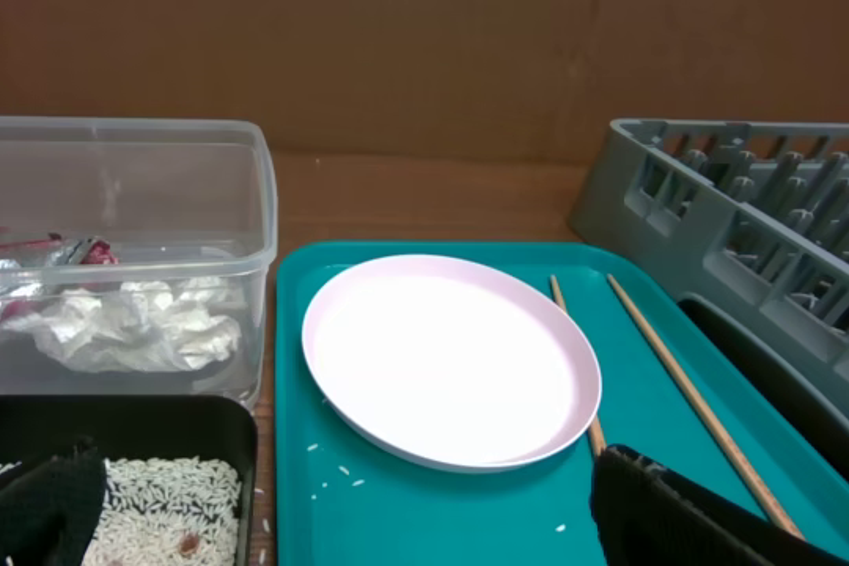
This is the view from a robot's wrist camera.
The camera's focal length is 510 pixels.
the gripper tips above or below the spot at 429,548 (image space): Above
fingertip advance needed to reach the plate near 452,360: 8.2 inches
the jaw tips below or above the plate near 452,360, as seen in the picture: Below
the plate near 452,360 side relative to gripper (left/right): Right
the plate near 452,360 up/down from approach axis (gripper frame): 4.7 inches down
